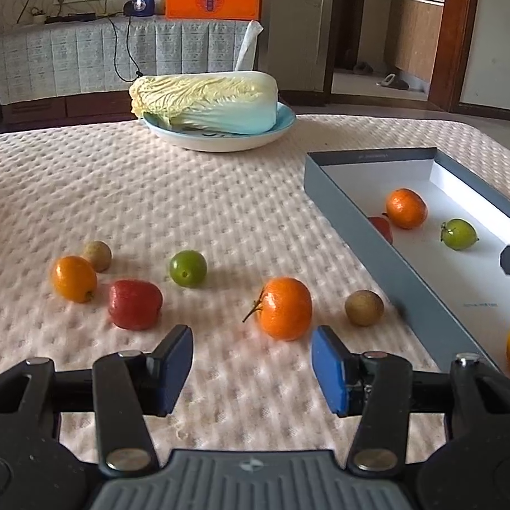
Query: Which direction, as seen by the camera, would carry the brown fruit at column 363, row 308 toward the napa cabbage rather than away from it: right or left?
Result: left
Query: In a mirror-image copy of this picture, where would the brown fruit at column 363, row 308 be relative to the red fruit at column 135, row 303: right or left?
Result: left
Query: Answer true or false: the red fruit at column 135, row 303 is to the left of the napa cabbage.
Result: true
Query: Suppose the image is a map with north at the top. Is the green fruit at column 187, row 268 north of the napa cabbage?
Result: no
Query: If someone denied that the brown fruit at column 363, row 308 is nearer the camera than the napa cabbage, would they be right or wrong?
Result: wrong
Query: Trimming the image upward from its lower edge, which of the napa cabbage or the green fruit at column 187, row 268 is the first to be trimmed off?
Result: the green fruit
